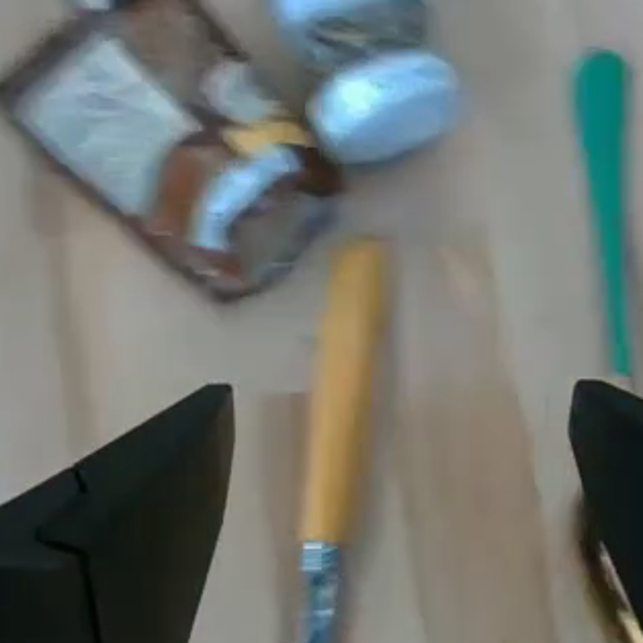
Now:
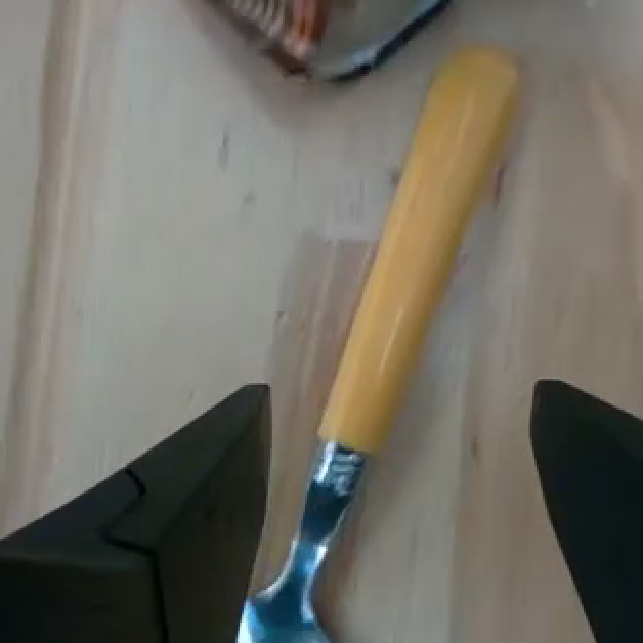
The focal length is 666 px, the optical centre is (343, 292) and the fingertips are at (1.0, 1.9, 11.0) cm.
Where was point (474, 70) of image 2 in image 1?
[358, 250]
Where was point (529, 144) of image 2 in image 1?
[403, 295]
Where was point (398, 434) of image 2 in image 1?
[359, 527]
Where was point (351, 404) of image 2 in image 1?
[320, 513]
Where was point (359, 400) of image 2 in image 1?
[324, 509]
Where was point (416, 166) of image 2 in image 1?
[332, 324]
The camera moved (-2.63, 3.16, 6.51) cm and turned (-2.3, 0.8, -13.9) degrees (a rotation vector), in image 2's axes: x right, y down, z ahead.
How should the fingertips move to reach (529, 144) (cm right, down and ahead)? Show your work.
Match in image 1: (403, 295)
Lens distortion: small
With the camera's turn undone = (403, 295) rotated by (2.3, -0.8, 13.9) degrees = (394, 282)
Shift in y = 282 - 144 = 138 px
Pixels from centre = 282 - 292 = -10 px
Depth = (focal length · move down - pixels from centre · move ahead) / shift = (666 · 3.16 - (-10) · 6.51) / 138 = (2104.56 - (-65.1)) / 138 = 2169.66 / 138 = 15.7 cm
Right of the camera = (x - centre x) · depth / focal length = (529 - 343) · 15.7 / 666 = 4.4 cm
Down from the camera = (y - centre y) · depth / focal length = (144 - 292) · 15.7 / 666 = -3.5 cm
From the fingertips = (right, down, depth) - fingertips = (4.4, -3.5, 15.7) - (1.0, 1.9, 11.0) = (3.4, -5.4, 4.7) cm
Would closing now pinch that exact spot? no
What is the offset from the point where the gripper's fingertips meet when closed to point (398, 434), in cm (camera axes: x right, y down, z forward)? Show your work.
Match in image 1: (359, 527)
Lens distortion: small
With the camera's turn undone = (359, 527) rotated by (2.3, -0.8, 13.9) degrees = (297, 494)
Shift in x = 297 - 398 = -101 px
Pixels from centre = 297 - 343 = -46 px
Depth = (focal length · move right - pixels from centre · move ahead) / shift = (666 · (-2.63) - (-46) · 6.51) / (-101) = (-1751.58 - (-299.46)) / (-101) = -1452.12 / (-101) = 14.4 cm
Right of the camera = (x - centre x) · depth / focal length = (398 - 343) · 14.4 / 666 = 1.2 cm
Down from the camera = (y - centre y) · depth / focal length = (434 - 292) · 14.4 / 666 = 3.1 cm
From the fingertips = (right, down, depth) - fingertips = (1.2, 3.1, 14.4) - (1.0, 1.9, 11.0) = (0.2, 1.2, 3.4) cm
Would closing now pinch that exact spot? no
